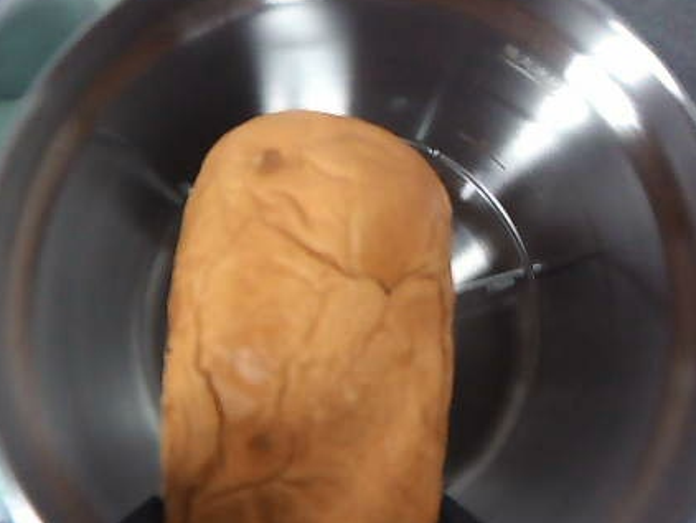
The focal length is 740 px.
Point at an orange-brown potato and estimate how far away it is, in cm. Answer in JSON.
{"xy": [302, 376], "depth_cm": 10.3}
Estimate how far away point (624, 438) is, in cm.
16.0
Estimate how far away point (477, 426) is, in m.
0.190
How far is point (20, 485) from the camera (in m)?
0.145
